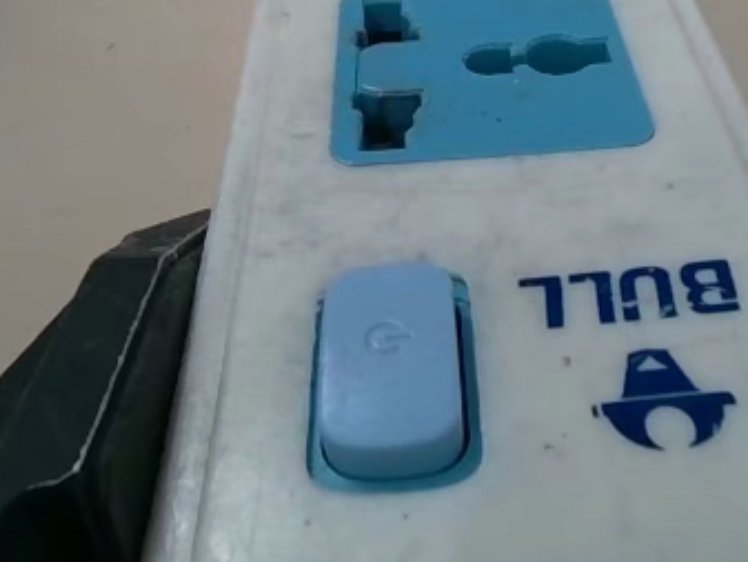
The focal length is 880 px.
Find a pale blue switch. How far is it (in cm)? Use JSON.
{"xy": [387, 392], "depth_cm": 6.3}
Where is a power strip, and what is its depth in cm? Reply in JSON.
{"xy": [507, 236], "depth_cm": 7.6}
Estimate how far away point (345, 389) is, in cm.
6.4
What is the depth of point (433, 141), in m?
0.085
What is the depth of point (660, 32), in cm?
9.8
